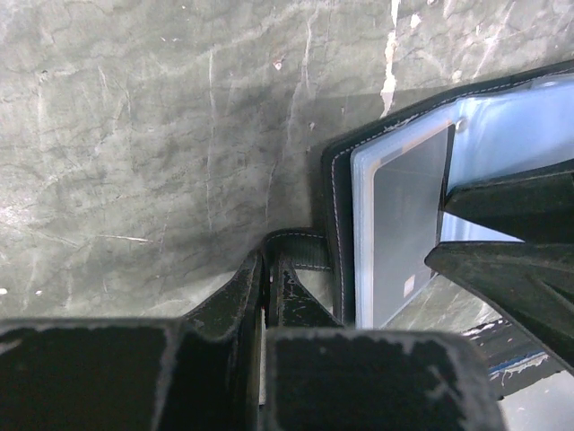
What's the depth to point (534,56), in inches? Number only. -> 6.0
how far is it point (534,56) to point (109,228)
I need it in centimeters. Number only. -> 18.9
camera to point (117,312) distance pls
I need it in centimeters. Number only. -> 14.1
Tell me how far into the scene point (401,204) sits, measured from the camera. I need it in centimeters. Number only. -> 14.5
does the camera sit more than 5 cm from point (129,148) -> yep
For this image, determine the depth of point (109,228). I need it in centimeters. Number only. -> 12.4
